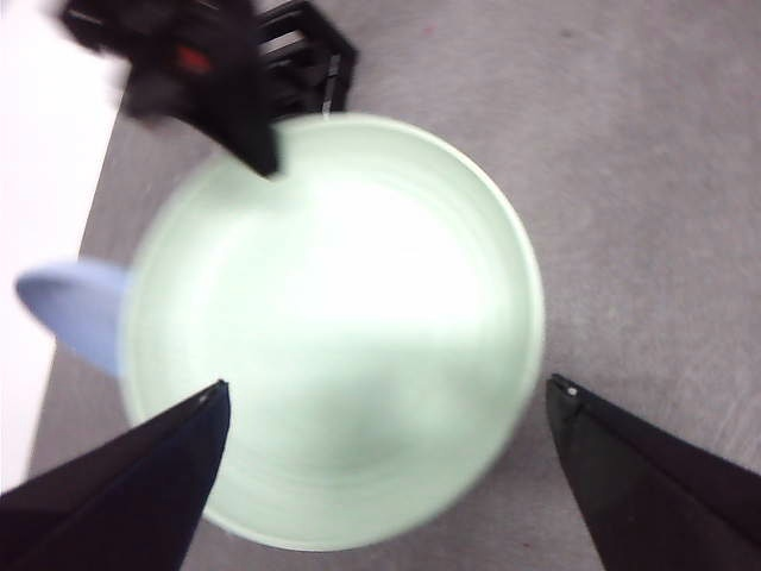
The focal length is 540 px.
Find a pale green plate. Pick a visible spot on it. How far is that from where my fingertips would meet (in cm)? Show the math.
Where the fingertips would meet: at (389, 395), depth: about 13.3 cm
Pale green plate: at (358, 288), depth: about 26.8 cm
Forward = object depth - fingertip depth = 26.8 - 13.3 = 13.5 cm
Right of the fingertips: about -1.5 cm
Down from the fingertips: about -2.6 cm
Total distance = sqrt(forward^2 + right^2 + down^2) = sqrt(13.5^2 + (-1.5)^2 + (-2.6)^2) = 13.8 cm
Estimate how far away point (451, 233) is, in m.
0.255
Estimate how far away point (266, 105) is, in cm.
24.0
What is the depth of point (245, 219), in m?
0.273
